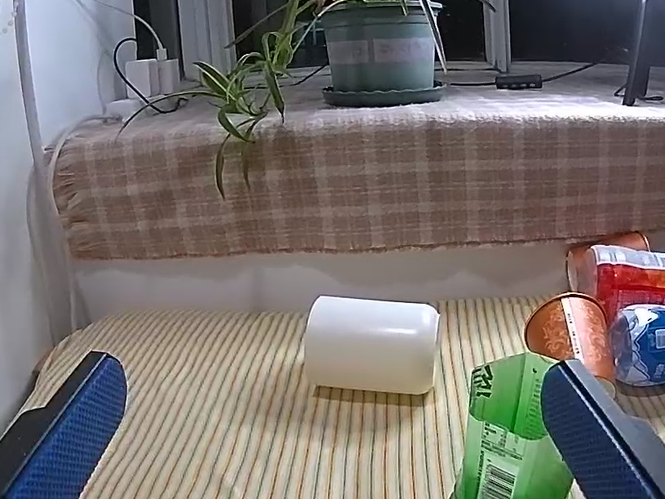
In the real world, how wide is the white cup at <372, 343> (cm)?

7.0 centimetres

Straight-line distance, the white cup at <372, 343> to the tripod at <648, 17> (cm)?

50.8 centimetres

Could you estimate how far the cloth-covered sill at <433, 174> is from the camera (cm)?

48.1 centimetres

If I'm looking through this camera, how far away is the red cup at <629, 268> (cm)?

38.3 centimetres

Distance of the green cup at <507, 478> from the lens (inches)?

7.3 inches

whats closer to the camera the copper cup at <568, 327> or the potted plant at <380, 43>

the copper cup

